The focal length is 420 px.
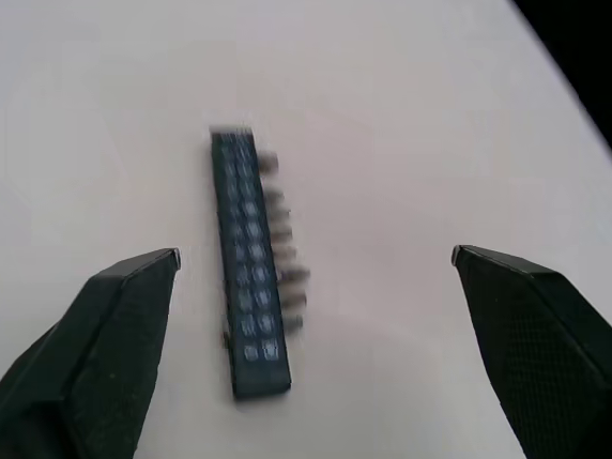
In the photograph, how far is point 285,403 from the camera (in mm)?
116

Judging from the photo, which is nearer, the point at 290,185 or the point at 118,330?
the point at 118,330

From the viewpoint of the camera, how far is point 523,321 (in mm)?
73

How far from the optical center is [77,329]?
0.062m

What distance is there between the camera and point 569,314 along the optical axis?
6.6 cm

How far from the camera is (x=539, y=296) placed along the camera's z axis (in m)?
0.069

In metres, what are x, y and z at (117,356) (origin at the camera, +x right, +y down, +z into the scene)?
(-0.030, 0.020, 0.066)

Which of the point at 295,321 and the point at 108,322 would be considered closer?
the point at 108,322

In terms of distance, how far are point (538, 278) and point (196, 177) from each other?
11.6cm

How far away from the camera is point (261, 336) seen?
0.121m

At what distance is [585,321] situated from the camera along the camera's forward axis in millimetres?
65

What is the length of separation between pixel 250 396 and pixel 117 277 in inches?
2.33

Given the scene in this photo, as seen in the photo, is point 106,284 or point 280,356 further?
point 280,356

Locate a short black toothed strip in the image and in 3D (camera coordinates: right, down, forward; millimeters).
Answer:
[248, 263], at (-18, 11, 133)

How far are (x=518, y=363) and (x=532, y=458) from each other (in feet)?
0.050

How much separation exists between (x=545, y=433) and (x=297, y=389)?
0.217ft

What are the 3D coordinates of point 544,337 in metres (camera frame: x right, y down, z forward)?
(0.038, 0.017, 0.068)

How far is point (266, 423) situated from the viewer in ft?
0.369
